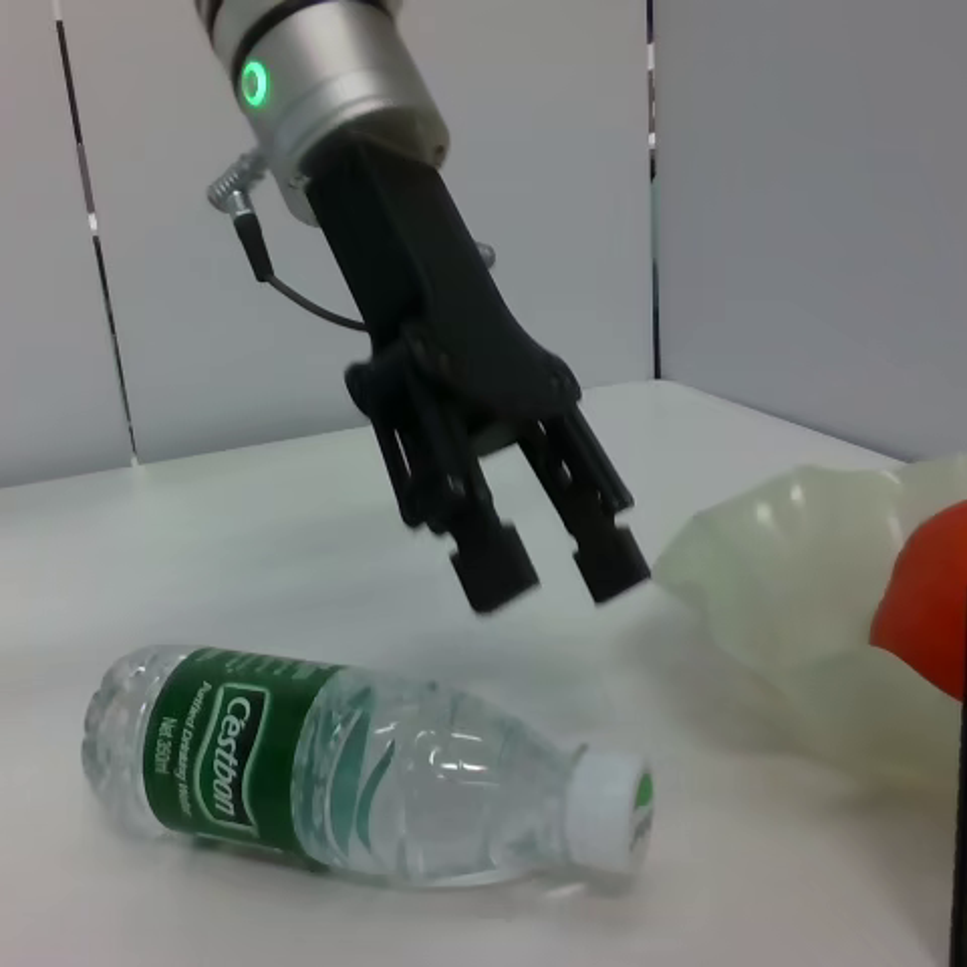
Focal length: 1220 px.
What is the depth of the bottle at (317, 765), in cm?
38.5
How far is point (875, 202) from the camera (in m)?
0.69
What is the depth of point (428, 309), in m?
0.38
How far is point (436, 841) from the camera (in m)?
0.35
